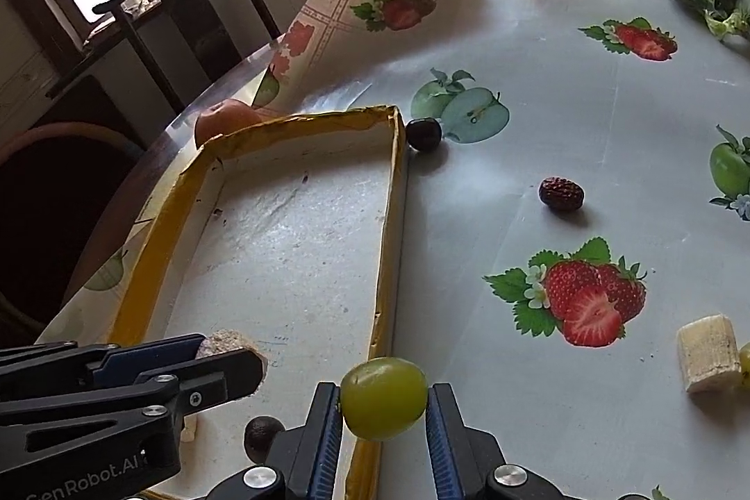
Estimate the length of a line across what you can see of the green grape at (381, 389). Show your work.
Real span ≈ 2.2 cm
Edges: (369, 360), (399, 433)
Span in pixels = √((399 − 369)² + (433 − 360)²) = 79 px
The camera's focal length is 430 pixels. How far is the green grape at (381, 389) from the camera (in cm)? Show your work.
Distance from the camera = focal length × real span / span in pixels = 430 × 2.2 / 79 = 12.0 cm
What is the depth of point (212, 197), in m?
0.36
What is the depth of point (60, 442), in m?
0.08
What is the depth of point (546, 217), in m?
0.26
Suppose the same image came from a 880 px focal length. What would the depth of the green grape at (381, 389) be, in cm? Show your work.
Distance from the camera = focal length × real span / span in pixels = 880 × 2.2 / 79 = 24.5 cm
